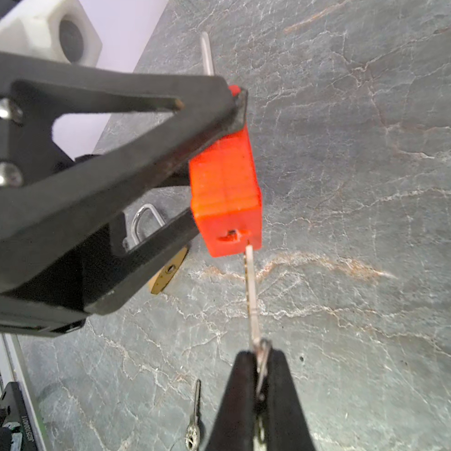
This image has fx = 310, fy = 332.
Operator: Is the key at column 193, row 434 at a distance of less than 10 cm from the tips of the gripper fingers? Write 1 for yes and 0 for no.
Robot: 0
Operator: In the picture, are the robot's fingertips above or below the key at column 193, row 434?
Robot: above
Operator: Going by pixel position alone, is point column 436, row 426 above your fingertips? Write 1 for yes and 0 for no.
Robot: 0
